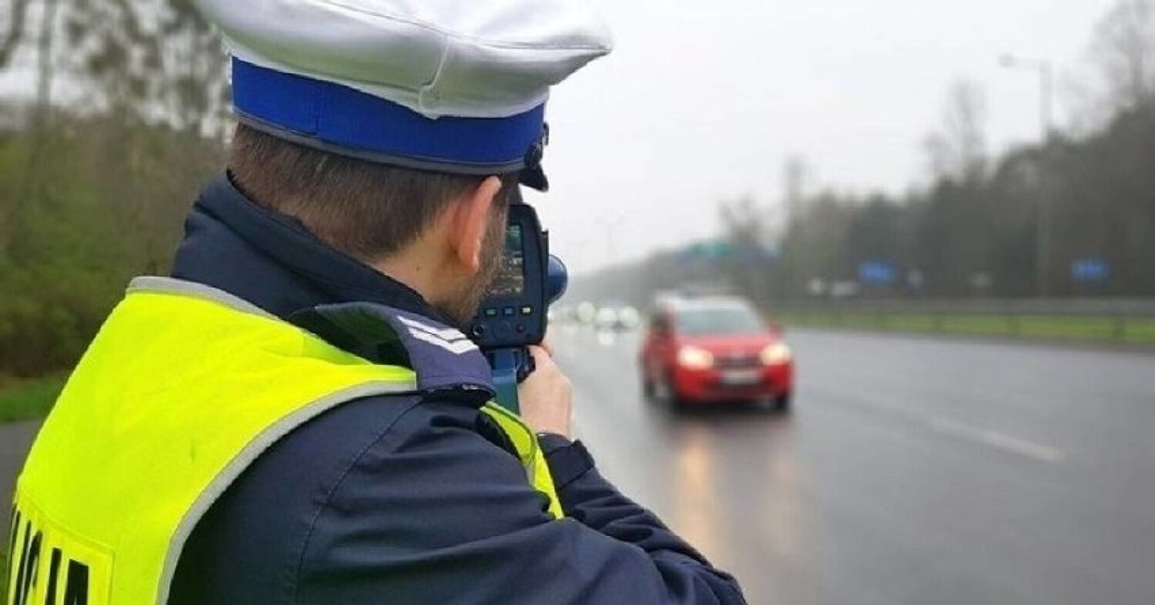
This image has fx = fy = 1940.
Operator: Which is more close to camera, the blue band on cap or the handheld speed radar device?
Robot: blue band on cap
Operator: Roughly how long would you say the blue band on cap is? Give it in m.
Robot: 0.20
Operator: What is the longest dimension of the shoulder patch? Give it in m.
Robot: 0.14
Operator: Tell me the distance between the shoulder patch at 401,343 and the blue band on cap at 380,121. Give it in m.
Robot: 0.15
